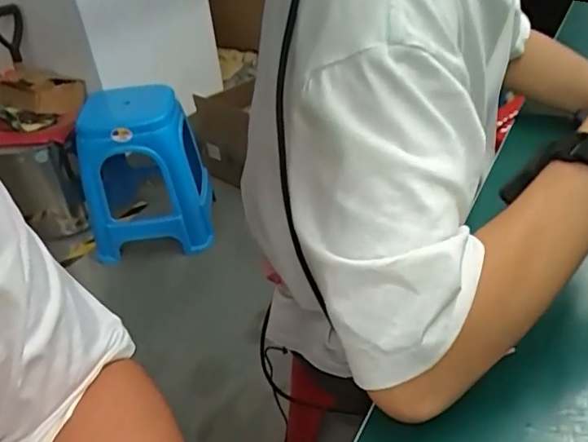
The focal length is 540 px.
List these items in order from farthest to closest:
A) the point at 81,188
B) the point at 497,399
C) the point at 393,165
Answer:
the point at 81,188 → the point at 497,399 → the point at 393,165

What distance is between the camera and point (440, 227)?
326 millimetres

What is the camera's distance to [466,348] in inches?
12.94

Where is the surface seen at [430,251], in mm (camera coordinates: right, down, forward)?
(80, 18, 314)

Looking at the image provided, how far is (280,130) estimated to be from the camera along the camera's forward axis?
397 mm

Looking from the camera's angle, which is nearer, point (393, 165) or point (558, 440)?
point (393, 165)

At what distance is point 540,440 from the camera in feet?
1.17

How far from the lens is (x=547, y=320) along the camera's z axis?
0.44 meters

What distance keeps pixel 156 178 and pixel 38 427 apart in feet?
5.24

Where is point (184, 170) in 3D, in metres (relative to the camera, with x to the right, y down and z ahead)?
(-0.327, -0.149, 1.604)

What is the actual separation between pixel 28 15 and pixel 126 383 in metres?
1.77

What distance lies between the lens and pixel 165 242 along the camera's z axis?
5.512ft

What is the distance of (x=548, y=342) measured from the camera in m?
0.44

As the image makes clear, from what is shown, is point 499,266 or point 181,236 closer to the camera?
point 499,266

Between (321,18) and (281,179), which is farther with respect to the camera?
(281,179)

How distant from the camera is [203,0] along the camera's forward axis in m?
2.13

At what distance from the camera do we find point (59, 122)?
1.72 m

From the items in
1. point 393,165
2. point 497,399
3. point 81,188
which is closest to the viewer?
point 393,165

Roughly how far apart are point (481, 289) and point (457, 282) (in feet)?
0.10

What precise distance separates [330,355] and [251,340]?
2.695 feet

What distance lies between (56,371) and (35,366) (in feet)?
0.07

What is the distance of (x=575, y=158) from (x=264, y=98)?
0.23m

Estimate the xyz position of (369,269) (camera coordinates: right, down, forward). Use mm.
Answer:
(45, 29, 319)
